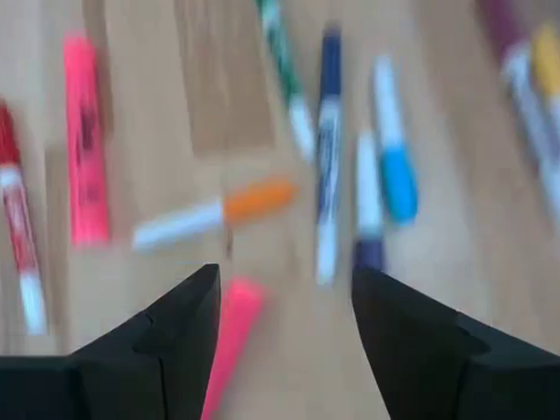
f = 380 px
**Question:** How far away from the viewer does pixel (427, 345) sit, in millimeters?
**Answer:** 71

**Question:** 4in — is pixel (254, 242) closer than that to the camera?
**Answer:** No.

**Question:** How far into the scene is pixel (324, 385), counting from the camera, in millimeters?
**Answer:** 183

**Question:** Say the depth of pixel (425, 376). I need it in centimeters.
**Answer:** 7.1

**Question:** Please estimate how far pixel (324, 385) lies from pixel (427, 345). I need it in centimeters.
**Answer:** 12.7

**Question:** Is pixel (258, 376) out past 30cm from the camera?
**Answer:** No.

